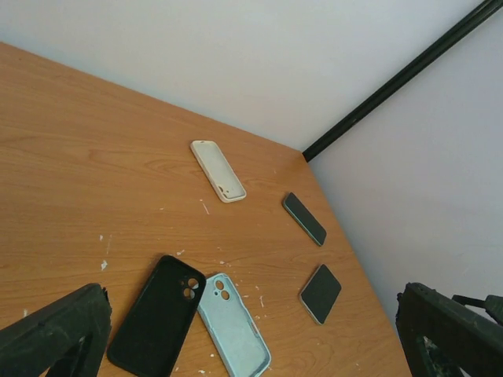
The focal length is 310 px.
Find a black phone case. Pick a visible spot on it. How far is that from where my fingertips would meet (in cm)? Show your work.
Where the fingertips would meet: pixel (253, 301), depth: about 9.5 cm
Black phone case: pixel (145, 345), depth: about 35.3 cm
Ahead = object depth - fingertip depth = 35.3 - 9.5 = 25.8 cm
Right of the fingertips: about -12.1 cm
Down from the fingertips: about 14.6 cm
Total distance = sqrt(ahead^2 + right^2 + down^2) = sqrt(25.8^2 + (-12.1)^2 + 14.6^2) = 32.0 cm
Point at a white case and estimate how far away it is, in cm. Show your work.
Pixel: (228, 186)
Edge pixels: (200, 141), (236, 200)
Size in pixels = sqrt((236 - 200)^2 + (200 - 141)^2) = 69 px
Real size: about 15.3 cm
Distance from the camera = focal length * real size / size in pixels = 310 * 15.3 / 69 = 68.7 cm
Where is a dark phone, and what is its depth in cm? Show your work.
Pixel: (292, 204)
Edge pixels: (286, 196), (324, 241)
Size in pixels = sqrt((324 - 286)^2 + (241 - 196)^2) = 59 px
Real size: about 14.9 cm
Distance from the camera = focal length * real size / size in pixels = 310 * 14.9 / 59 = 78.3 cm
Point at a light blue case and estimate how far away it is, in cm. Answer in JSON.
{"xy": [240, 343], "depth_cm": 44.3}
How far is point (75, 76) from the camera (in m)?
0.535
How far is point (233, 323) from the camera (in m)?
0.455
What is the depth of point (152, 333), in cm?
36.6
